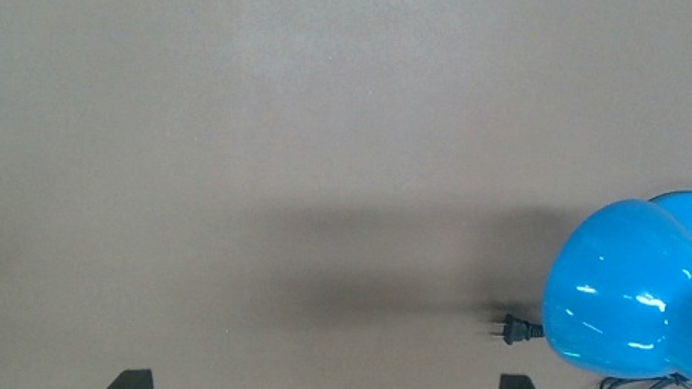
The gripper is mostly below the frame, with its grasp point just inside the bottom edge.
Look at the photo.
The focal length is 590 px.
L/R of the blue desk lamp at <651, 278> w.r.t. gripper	right
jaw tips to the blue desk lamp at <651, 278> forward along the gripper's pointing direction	0.167 meters
